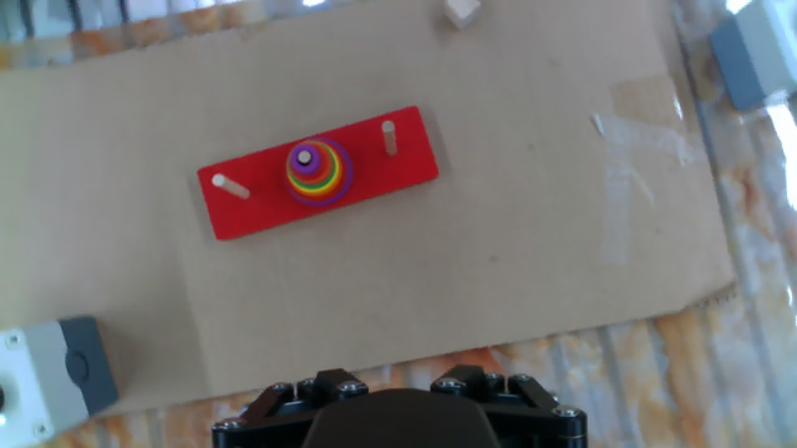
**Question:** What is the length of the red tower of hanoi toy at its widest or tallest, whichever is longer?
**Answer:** 17.6 centimetres.

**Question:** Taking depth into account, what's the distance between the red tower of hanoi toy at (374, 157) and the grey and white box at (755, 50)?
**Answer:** 29.7 centimetres.

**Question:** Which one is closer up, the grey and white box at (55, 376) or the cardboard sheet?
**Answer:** The grey and white box.

